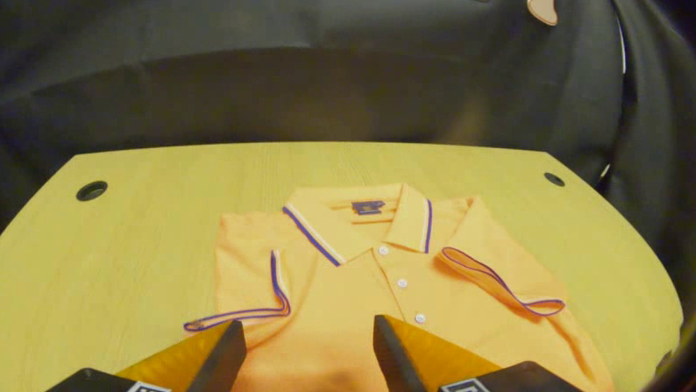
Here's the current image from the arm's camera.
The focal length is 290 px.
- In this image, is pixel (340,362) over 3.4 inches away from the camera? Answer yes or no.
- Yes
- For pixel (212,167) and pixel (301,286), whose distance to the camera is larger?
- Pixel (212,167) is deeper.
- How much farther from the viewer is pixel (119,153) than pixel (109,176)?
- The gap is 2.2 inches.
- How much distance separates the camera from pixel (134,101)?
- Roughly 14.2 inches.
